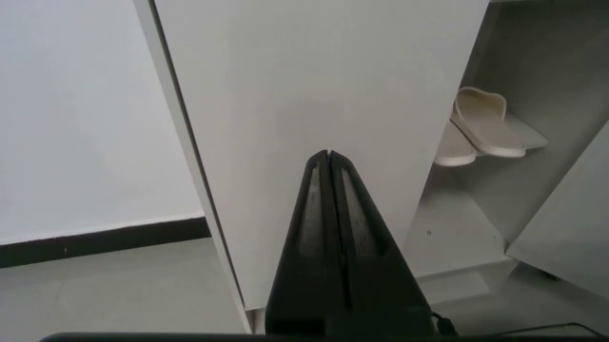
Q1. I need to know: is the white slippers @ x=485, y=123 nearer the camera than the point at x=375, y=39 is? Reply YES or NO.
A1. NO

Q2. What is the distance between the camera and the point at x=551, y=191? Tell me briefly.
A2. Approximately 0.467 m.

Q3. What's the 3D distance the point at x=481, y=171 to the point at x=553, y=230? Answer in a sentence.
A3. My estimate is 0.180 m.

Q4. Need to know how much deeper the point at x=481, y=171 is than the point at x=541, y=72. Answer in a sentence.
A4. Depth difference is 0.165 m.

